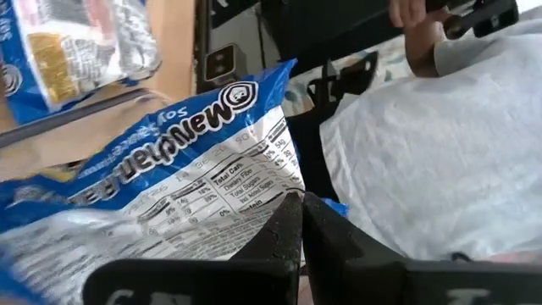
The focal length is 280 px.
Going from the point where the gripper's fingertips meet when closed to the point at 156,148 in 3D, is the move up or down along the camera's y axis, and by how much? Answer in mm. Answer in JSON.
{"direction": "up", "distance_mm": 22}

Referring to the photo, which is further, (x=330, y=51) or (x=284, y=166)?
(x=330, y=51)

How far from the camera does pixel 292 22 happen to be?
2973mm

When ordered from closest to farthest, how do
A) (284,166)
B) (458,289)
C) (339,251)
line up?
1. (458,289)
2. (339,251)
3. (284,166)

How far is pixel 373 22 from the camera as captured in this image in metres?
2.27

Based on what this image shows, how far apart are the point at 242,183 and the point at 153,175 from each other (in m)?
0.04

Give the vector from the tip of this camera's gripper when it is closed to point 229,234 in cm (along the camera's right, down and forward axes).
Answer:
(-3.1, 1.8, 2.0)

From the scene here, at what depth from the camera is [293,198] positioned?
0.10m

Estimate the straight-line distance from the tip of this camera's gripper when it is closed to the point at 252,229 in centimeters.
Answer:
3.1

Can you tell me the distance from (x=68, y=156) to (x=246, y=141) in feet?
0.45

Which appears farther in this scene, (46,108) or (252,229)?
(46,108)

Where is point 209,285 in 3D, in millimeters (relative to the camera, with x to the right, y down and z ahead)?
(-8, 17, 36)

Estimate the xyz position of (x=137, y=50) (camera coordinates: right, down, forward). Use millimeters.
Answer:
(-96, -74, 192)

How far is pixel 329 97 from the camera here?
4.851ft

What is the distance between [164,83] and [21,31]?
14.5 centimetres

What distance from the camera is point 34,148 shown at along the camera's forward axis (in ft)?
0.54

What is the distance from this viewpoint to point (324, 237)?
0.07 meters

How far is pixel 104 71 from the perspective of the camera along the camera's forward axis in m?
0.17

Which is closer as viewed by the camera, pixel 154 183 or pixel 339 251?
pixel 339 251

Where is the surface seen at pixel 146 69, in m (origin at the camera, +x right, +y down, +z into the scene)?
(-0.092, -0.062, 0.196)

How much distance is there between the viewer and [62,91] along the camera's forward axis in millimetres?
153

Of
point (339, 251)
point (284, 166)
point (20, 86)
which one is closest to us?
point (339, 251)

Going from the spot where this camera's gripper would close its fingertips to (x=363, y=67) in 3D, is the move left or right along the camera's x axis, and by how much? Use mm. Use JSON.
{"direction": "right", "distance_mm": 496}

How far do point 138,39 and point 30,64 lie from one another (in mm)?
72

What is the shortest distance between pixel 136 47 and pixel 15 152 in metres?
0.10

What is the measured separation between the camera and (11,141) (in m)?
0.15

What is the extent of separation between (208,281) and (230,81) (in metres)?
0.30
